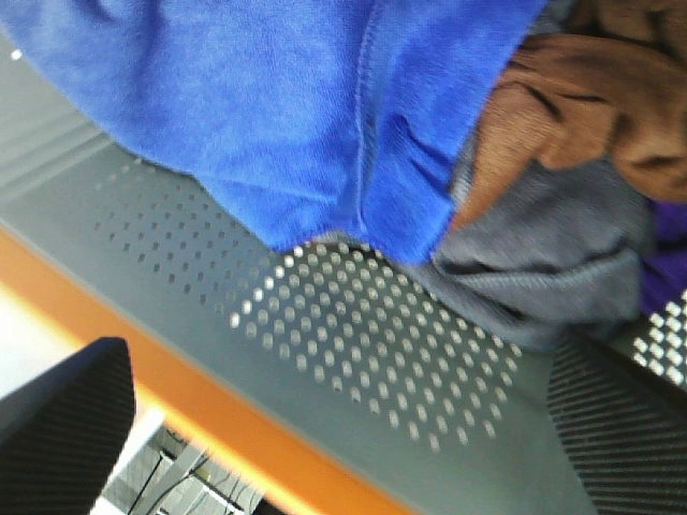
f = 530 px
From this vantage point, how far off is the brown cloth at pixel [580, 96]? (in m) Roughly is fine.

0.23 m

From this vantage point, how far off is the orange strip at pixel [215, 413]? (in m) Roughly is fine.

0.24 m

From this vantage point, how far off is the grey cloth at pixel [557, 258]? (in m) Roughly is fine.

0.24 m

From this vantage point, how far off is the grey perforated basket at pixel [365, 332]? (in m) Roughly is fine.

0.28 m

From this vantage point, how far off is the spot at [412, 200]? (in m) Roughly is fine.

0.24 m

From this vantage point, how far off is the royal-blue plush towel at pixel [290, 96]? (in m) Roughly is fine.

0.26 m

